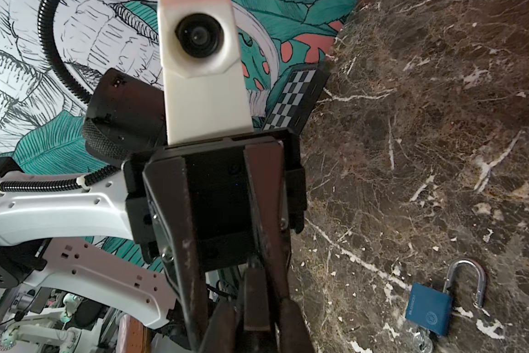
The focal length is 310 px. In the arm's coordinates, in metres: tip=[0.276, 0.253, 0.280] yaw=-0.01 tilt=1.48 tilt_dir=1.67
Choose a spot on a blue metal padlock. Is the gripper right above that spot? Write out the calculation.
Blue metal padlock: pixel (429, 307)
Spot straight below the gripper: (249, 317)
Offset right in the picture ≈ -0.045 m (measured in the arm's xy plane; from this camera angle, the point appears right of the landing spot)
Offset up in the picture ≈ 0.107 m
Picture right, in the arm's axes = (cos(yaw), sin(yaw)) = (cos(-0.01), sin(-0.01)) = (1.000, -0.010)
Picture up, in the arm's axes = (-sin(yaw), cos(yaw)) = (0.010, 1.000)
Move = offset right × picture right + offset up × picture up = -0.045 × (1.000, -0.010) + 0.107 × (0.010, 1.000) = (-0.044, 0.107) m
New position = tip + move = (0.276, 0.253) + (-0.044, 0.107) = (0.232, 0.360) m
Distance to move = √((-0.044)² + 0.107²) = 0.116 m
Lined up (within 0.02 m)? 0.116 ≥ 0.02, so no
